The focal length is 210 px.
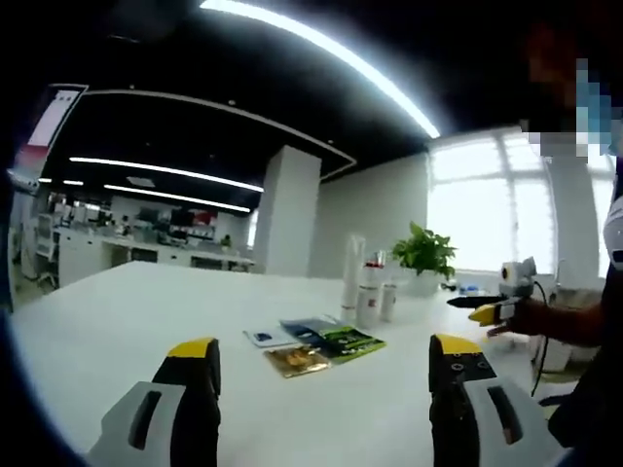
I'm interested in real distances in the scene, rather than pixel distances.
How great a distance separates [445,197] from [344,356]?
2.670 metres

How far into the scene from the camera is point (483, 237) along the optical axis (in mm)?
1814

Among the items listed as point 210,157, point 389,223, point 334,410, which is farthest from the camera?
point 210,157

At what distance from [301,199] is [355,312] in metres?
2.843

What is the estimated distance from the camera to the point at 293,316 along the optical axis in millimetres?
419

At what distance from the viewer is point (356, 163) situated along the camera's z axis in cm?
345.9

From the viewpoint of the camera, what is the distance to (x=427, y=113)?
1.981m

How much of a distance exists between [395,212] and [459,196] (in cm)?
99.4

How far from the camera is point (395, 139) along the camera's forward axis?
105.63 inches

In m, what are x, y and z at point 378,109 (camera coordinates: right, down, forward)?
(0.719, -1.738, 2.131)

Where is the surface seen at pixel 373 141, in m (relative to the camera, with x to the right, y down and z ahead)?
(0.802, -1.624, 2.837)

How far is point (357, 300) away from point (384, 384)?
0.218m

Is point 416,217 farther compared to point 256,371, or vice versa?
point 416,217

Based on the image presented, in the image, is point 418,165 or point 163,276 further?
point 418,165

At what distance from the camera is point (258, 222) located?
128.17 inches

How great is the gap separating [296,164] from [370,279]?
300.9 cm

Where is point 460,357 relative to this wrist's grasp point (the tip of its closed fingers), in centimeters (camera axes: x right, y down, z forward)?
(6.9, 0.2, -5.3)

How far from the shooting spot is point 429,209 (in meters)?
2.411

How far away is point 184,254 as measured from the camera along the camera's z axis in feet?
6.350

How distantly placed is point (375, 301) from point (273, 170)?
10.443 feet

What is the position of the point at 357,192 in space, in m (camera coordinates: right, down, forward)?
(0.643, -0.964, 3.544)

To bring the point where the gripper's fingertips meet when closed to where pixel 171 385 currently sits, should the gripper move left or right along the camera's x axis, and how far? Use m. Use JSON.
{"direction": "left", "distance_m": 0.057}

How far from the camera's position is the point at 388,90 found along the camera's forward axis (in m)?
1.520

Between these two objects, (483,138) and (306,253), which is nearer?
(483,138)

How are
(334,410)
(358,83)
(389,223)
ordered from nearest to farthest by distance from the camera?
(334,410) → (358,83) → (389,223)

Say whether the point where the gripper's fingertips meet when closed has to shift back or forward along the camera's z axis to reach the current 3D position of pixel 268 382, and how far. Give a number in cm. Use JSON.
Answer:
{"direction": "forward", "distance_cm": 4.5}

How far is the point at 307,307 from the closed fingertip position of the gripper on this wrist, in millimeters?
397
